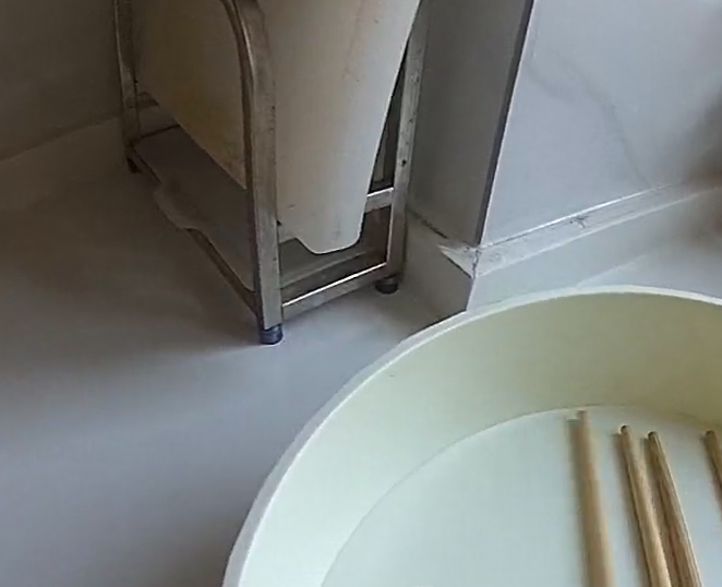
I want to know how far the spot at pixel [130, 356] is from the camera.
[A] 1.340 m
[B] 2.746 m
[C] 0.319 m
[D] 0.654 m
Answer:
C
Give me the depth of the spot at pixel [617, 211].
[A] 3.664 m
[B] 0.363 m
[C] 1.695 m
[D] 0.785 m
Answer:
B
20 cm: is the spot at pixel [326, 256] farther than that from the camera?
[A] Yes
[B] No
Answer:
A
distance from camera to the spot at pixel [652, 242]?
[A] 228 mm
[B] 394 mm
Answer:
B
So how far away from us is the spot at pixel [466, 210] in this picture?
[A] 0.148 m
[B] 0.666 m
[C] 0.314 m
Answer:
C
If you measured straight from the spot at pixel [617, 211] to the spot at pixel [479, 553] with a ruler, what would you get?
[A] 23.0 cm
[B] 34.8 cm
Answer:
A
